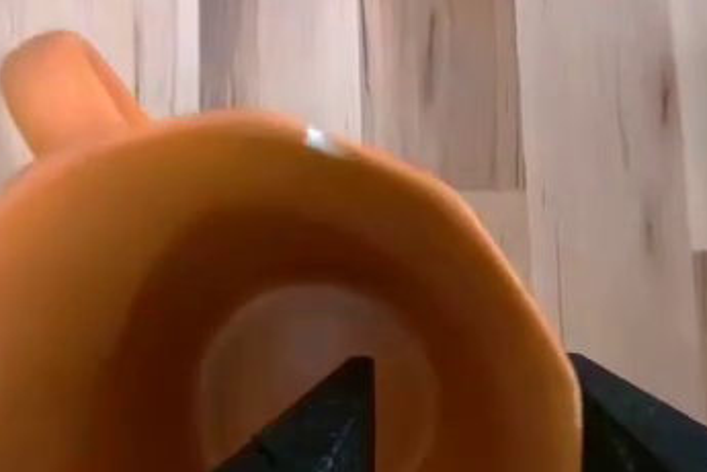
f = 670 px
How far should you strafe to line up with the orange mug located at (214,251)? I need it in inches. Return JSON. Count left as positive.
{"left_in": 1.9}
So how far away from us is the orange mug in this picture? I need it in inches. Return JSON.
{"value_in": 5.0}
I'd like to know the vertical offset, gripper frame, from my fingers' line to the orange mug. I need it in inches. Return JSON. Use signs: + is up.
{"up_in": 0.6}
